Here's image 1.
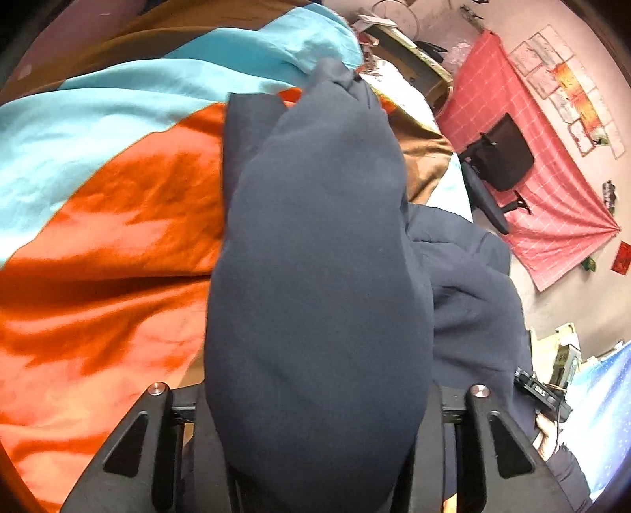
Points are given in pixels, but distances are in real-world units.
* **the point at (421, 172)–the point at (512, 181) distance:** 145.9 cm
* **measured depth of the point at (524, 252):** 146.7 cm
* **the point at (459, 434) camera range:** 5.9 cm
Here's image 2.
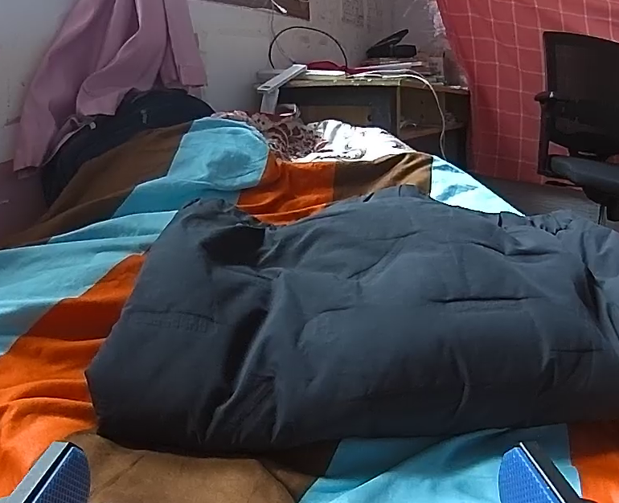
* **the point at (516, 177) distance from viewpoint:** 193.5 cm
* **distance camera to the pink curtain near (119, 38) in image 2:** 76.8 cm
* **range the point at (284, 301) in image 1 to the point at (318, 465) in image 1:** 4.5 cm
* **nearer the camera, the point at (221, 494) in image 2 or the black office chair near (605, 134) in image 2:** the point at (221, 494) in image 2
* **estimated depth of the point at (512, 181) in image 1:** 117.7 cm
